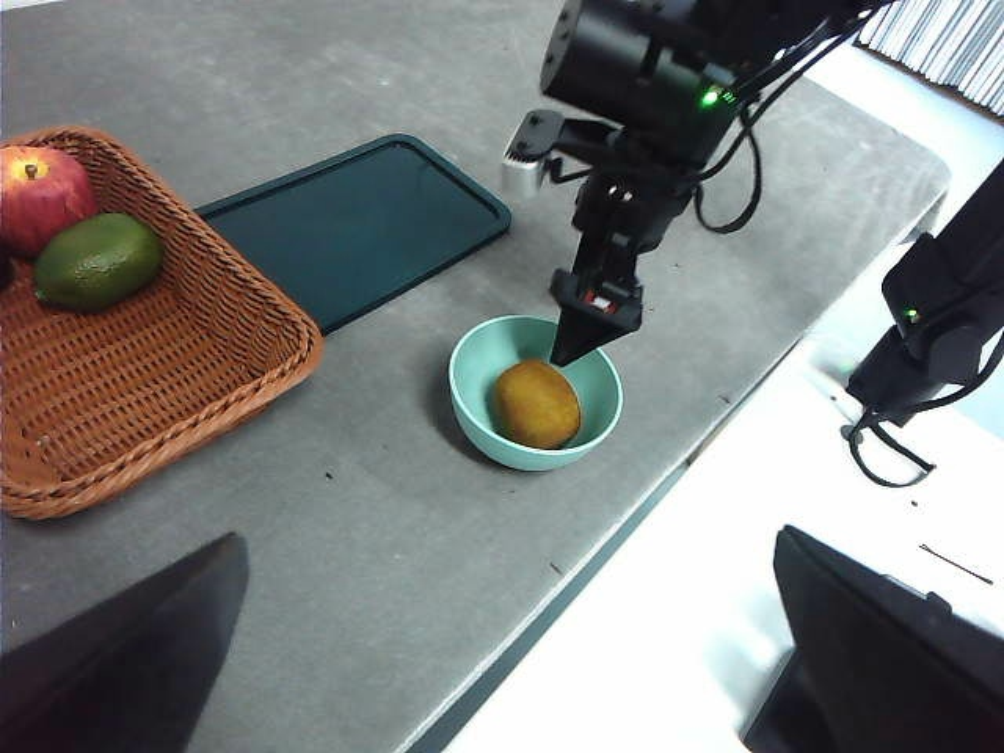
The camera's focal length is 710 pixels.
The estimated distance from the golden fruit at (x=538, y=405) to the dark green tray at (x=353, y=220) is 0.263 m.
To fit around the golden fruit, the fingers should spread 0.057 m.
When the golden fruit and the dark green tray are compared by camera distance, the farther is the dark green tray.
